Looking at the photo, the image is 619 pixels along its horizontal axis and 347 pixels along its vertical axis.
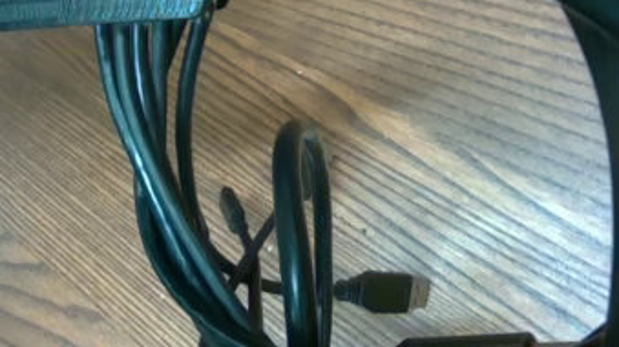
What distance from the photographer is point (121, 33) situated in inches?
5.72

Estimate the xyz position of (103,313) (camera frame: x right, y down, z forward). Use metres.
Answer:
(-0.107, 0.073, 0.299)

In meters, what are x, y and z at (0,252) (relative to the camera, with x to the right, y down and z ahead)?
(-0.178, 0.046, 0.326)

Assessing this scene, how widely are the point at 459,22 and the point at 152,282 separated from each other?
7.59 inches

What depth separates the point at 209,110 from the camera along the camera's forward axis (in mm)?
305

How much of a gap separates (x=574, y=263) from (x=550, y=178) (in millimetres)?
35

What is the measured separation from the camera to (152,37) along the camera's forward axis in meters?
0.146

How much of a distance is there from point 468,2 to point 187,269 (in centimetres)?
19.9

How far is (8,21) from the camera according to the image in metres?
0.137

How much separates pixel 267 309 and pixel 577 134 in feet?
0.500

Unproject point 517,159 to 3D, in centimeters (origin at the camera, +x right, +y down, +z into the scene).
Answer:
(8.6, -0.6, 25.6)

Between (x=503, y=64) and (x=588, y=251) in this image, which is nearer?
(x=588, y=251)

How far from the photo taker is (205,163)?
299 mm

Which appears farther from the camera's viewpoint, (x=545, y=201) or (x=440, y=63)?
(x=440, y=63)

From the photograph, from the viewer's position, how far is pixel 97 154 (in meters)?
0.320

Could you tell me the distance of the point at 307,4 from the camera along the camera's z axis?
0.300m

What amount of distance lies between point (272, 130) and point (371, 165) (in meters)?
0.052

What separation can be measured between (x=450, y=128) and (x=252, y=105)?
9.6 cm

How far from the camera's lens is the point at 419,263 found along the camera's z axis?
258 mm

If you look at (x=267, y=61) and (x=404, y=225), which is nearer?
(x=404, y=225)

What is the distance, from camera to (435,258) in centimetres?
25.7

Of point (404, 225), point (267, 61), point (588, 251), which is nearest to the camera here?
point (588, 251)

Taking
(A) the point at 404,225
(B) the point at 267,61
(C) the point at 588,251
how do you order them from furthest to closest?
1. (B) the point at 267,61
2. (A) the point at 404,225
3. (C) the point at 588,251
